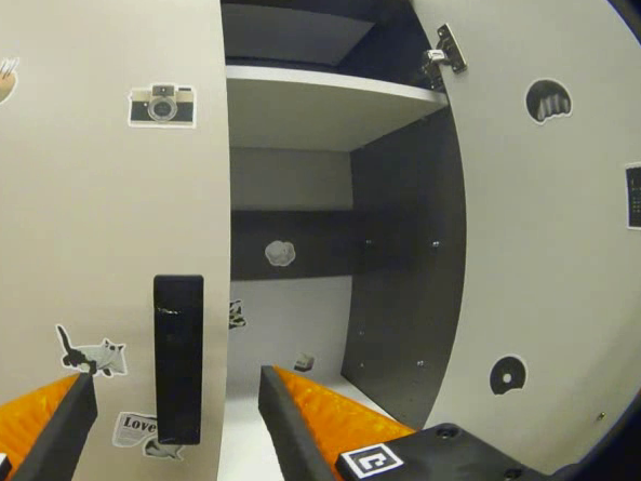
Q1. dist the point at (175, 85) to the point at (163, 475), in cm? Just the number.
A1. 37.8

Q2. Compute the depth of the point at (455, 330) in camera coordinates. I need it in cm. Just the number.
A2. 35.2

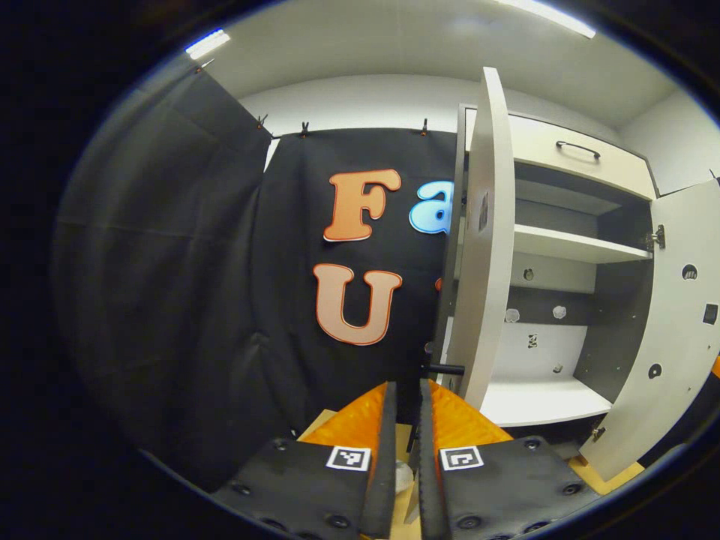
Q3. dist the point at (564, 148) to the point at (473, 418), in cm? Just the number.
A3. 27.6

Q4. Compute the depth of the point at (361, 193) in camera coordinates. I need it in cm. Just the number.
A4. 40.0

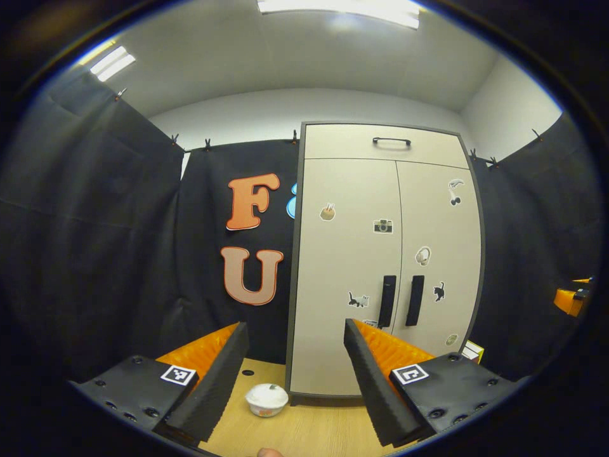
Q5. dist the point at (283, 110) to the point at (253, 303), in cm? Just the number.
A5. 196.2

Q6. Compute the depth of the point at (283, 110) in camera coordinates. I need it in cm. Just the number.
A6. 173.7

